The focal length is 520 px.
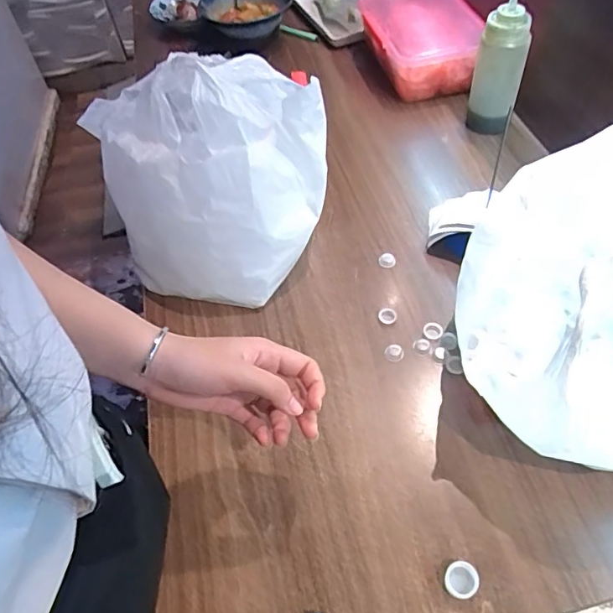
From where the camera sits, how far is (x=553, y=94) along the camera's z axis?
806mm

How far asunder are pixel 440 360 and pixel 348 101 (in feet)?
1.628

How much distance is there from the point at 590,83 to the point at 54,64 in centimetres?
239.9

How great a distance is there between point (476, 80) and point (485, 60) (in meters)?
0.039

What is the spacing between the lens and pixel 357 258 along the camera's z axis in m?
0.660

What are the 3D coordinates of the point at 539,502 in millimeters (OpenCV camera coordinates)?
(208, 175, 463)

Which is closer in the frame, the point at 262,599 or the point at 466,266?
the point at 262,599

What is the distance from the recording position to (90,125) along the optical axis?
2.056 ft

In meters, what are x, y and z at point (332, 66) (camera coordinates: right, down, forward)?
(0.047, -0.433, 0.939)

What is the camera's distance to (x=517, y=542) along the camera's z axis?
444mm

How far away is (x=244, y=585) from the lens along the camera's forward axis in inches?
17.19

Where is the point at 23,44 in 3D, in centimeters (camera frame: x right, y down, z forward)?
(-117.0, -108.4, 218.0)

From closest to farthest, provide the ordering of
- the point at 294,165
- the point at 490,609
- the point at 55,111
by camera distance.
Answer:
the point at 490,609, the point at 294,165, the point at 55,111

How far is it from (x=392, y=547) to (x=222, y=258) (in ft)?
1.107

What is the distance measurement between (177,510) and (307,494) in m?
0.119

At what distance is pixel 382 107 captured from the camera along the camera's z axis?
0.846 meters

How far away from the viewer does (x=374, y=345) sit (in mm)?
572

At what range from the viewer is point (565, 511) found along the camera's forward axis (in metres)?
0.456

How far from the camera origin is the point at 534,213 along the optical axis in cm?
50.6

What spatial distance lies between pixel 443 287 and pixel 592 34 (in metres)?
0.428

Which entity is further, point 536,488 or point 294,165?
point 294,165

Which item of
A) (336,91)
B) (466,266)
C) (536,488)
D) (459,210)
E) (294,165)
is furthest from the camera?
(336,91)

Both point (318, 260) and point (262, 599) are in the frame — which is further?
point (318, 260)
